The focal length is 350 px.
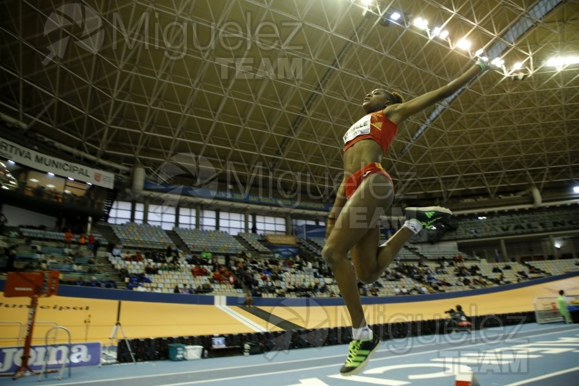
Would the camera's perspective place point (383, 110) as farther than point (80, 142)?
No

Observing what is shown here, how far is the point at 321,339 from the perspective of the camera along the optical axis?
11.5m

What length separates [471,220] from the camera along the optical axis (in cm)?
3734

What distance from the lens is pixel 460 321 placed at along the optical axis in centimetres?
1308

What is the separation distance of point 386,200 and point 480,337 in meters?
10.8

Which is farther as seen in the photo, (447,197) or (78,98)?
(447,197)

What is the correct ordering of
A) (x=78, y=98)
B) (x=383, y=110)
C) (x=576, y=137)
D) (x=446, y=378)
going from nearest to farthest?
(x=383, y=110)
(x=446, y=378)
(x=78, y=98)
(x=576, y=137)

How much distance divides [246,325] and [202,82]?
1355cm

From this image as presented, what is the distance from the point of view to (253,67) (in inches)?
825

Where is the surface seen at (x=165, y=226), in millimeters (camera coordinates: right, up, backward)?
(-9582, -2600, -27297)

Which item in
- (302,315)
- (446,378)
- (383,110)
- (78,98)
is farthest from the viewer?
(78,98)

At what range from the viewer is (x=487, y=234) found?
36562 mm

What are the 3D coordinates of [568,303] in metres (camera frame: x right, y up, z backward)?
(11.73, -4.64, -14.92)

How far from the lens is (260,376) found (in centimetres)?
638

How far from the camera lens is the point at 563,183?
120ft

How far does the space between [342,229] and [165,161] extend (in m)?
25.2

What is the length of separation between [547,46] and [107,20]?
26657 millimetres

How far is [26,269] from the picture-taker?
13422 mm

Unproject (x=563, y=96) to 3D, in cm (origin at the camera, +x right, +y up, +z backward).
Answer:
(2004, 703, -2591)

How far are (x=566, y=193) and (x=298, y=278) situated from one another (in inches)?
1224

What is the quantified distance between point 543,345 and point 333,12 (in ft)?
62.1

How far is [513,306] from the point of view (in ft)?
63.9

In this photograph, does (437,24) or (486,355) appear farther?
(437,24)
